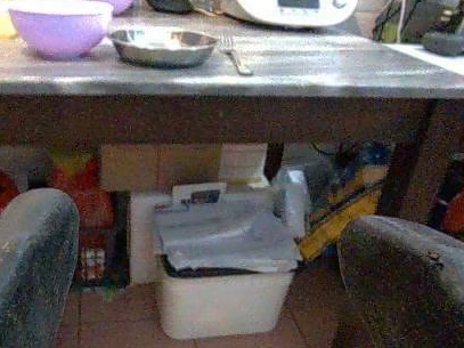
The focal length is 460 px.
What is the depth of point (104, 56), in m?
0.654
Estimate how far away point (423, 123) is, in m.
0.688
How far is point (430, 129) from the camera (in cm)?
68.4
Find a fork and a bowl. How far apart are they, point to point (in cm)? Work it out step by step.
Fork: at (245, 73), depth: about 61.4 cm
Bowl: at (83, 19), depth: about 59.0 cm
Offset in the image plane: about 21.9 cm
Depth offset = 61.4 - 59.0 = 2.4 cm
Total distance = sqrt(offset in the image plane^2 + depth offset^2) = sqrt(21.9^2 + 2.4^2) = 22.0 cm
